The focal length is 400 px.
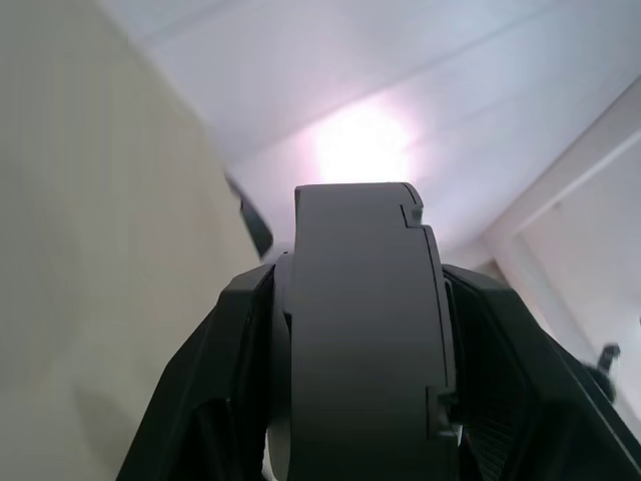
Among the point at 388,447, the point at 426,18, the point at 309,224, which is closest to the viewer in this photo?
the point at 388,447

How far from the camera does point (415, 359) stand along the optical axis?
0.07m

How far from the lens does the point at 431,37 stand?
83.7 cm

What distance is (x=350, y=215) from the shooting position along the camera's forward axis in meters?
0.09

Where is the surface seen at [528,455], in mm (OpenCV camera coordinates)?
(33, 32, 60)

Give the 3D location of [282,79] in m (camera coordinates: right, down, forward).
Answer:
(-0.079, -0.357, 0.823)

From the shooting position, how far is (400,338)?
0.07m

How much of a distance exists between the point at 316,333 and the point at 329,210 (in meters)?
0.03

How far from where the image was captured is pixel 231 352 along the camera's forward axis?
65 mm

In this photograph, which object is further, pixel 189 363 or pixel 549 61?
pixel 549 61

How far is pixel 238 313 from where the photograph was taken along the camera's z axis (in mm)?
72

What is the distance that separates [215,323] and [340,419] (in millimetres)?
27

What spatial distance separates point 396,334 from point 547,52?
44.11 inches

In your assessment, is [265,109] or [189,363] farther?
[265,109]

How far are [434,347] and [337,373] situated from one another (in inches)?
0.71

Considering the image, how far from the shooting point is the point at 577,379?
2.37 inches

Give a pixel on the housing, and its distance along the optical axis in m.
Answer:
[361, 332], 0.071 m

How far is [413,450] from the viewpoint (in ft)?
0.21
